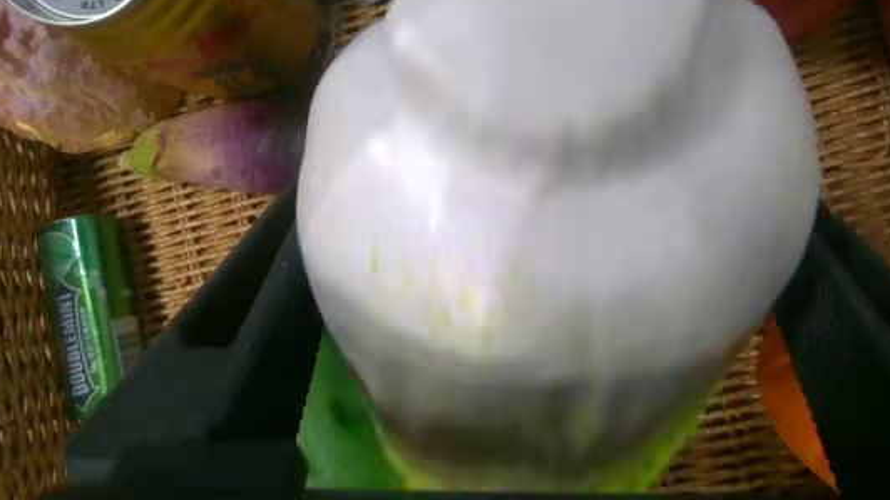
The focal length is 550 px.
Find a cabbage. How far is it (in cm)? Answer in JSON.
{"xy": [549, 184], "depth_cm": 6.5}
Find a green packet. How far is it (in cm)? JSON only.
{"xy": [87, 308], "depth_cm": 21.9}
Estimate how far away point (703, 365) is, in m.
0.08
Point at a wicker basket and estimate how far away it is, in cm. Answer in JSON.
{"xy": [22, 450], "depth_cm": 20.5}
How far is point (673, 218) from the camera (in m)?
0.07
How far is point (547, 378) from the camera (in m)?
0.07
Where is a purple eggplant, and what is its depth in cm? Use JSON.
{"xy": [225, 149], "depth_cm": 20.6}
